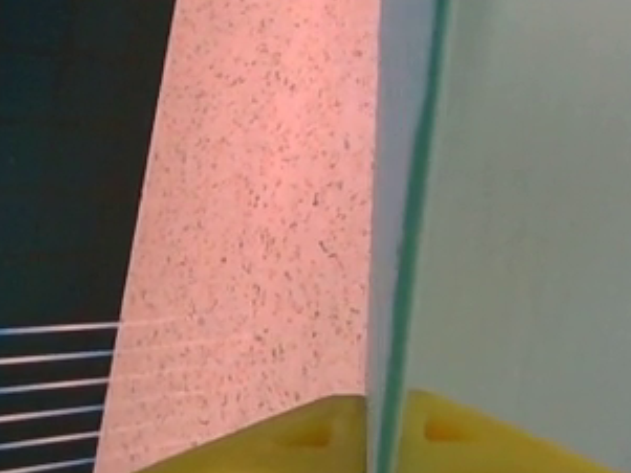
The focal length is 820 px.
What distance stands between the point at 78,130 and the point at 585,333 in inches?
13.60

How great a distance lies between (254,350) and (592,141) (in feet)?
0.80

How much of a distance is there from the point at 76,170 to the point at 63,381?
0.429ft

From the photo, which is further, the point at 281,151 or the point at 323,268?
the point at 281,151

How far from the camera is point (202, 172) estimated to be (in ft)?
1.34

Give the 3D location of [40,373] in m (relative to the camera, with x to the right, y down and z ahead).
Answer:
(-0.156, 0.077, 0.489)

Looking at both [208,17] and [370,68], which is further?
[208,17]

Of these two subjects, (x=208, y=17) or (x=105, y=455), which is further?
(x=105, y=455)

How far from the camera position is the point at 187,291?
424 millimetres

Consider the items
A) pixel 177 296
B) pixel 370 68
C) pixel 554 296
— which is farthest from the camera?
pixel 177 296

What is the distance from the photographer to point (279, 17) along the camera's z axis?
0.35m

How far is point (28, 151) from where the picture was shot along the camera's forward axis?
0.43 m

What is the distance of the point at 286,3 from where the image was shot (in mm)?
344

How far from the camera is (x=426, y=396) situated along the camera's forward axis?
8.9cm

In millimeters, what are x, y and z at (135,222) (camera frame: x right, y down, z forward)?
(-103, -9, 479)

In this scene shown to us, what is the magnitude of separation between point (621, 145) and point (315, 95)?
193 mm

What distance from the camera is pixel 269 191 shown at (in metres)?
0.36

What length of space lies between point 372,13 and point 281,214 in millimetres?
97

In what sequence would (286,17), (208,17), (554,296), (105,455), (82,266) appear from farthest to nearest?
(105,455) → (82,266) → (208,17) → (286,17) → (554,296)

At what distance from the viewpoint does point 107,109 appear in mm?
444

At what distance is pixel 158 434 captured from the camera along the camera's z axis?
0.45m

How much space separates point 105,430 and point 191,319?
0.14 metres

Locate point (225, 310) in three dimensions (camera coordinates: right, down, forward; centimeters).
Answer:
(-4.1, 3.4, 38.9)
